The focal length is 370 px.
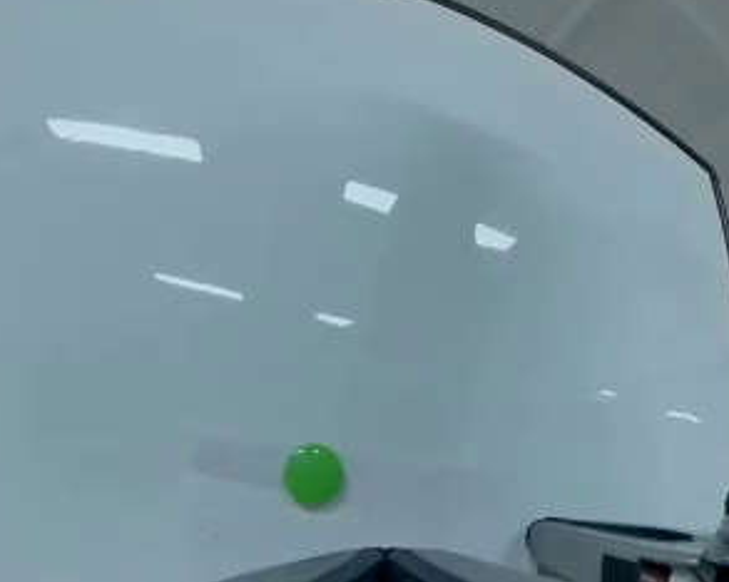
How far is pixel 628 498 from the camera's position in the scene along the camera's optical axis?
0.690ft

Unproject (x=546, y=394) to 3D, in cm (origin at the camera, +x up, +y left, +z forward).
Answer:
(-6.6, -12.0, 22.4)

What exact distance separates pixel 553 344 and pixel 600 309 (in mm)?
62

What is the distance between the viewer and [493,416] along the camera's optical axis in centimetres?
21.1

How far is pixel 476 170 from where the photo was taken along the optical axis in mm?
275

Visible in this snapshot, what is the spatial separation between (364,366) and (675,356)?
0.283m

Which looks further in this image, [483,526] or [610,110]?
[610,110]

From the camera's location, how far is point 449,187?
0.862ft

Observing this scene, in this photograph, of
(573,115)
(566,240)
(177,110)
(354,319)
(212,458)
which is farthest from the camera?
(573,115)

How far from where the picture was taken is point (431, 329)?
222mm

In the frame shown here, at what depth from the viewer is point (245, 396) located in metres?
0.187

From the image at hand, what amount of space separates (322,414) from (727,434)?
39.6 centimetres

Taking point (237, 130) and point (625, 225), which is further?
point (625, 225)

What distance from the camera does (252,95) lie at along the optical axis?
256mm

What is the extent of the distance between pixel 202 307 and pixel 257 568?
14.2 centimetres

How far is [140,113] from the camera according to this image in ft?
0.768

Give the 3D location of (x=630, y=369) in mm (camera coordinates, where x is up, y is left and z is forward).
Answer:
(-55, -209, 248)

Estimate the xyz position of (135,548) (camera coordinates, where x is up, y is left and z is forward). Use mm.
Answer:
(-124, 120, 147)

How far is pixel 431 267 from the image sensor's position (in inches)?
9.32

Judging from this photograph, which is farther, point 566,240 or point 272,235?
point 566,240

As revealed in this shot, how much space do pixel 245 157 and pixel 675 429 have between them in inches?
15.38

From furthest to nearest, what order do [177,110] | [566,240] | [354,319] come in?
[566,240], [177,110], [354,319]

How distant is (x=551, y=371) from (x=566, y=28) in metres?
1.026
